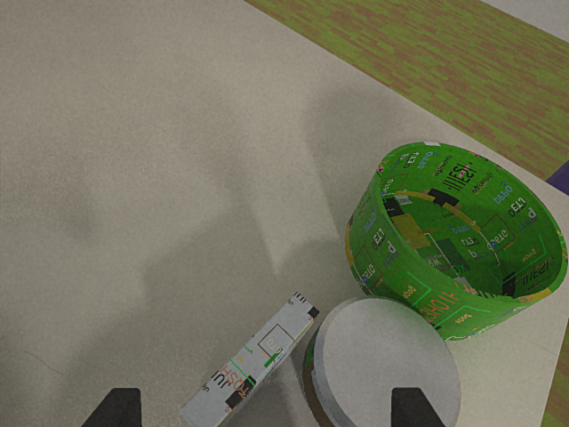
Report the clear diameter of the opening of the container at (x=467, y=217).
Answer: 128 mm
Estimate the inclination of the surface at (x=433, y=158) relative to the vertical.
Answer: 0 deg
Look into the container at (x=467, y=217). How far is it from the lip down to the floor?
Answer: 59 mm
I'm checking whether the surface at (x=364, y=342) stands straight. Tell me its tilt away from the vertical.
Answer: 90 deg
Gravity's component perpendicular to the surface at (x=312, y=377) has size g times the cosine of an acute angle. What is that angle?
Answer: 89 deg
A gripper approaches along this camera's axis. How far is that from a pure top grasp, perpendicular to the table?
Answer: 40 deg
